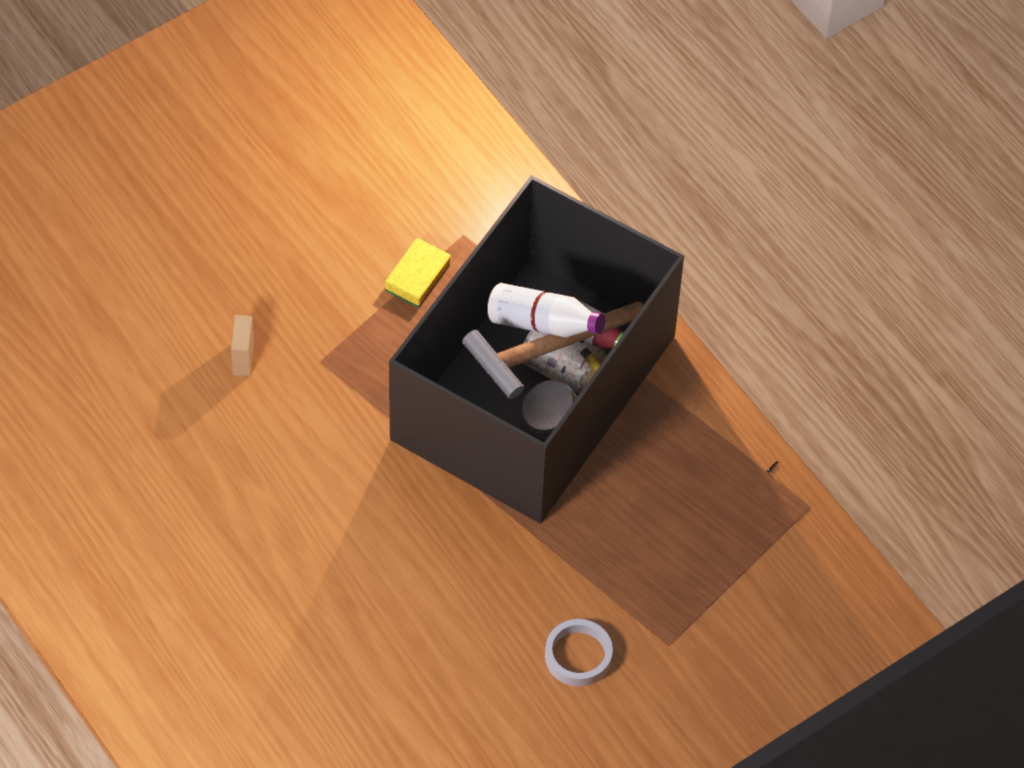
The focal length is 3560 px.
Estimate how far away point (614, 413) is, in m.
5.211
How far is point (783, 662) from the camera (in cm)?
503.8
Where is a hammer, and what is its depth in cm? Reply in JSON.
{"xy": [534, 349], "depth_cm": 507.2}
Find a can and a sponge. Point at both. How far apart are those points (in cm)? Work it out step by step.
Can: pixel (546, 406), depth ≈ 518.7 cm
Sponge: pixel (417, 273), depth ≈ 532.8 cm
Difference in the image plane ≈ 27.6 cm
Depth difference = 532.8 - 518.7 = 14.1 cm
Distance = sqrt(difference in the image plane^2 + depth difference^2) = sqrt(27.6^2 + 14.1^2) = 31.0 cm
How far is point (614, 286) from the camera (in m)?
5.289
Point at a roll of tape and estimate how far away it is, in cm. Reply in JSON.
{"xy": [585, 629], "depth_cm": 504.4}
